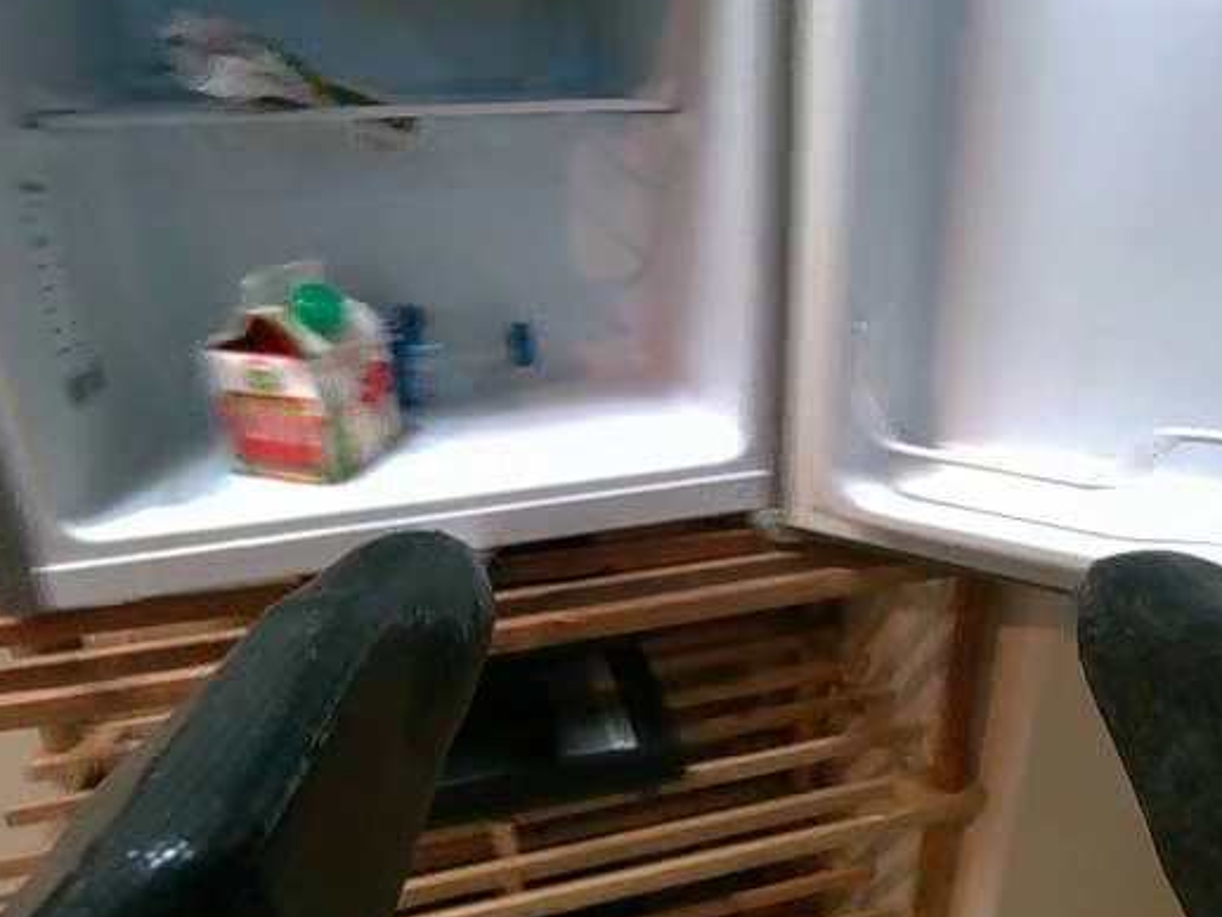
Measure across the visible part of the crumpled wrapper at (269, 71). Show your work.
Real size ≈ 3.3 cm
Opposite edges: (254, 106), (281, 45)
Apparent size = √((281 − 254)² + (106 − 45)²) = 67 px
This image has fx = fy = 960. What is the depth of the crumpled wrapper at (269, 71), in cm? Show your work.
Depth = focal length × real size / apparent size = 960 × 3.3 / 67 = 47.3 cm
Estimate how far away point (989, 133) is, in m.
0.407
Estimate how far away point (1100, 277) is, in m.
0.402
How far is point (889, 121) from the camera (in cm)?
37.7
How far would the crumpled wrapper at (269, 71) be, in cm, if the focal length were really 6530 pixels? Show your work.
Depth = focal length × real size / apparent size = 6530 × 3.3 / 67 = 321.6 cm
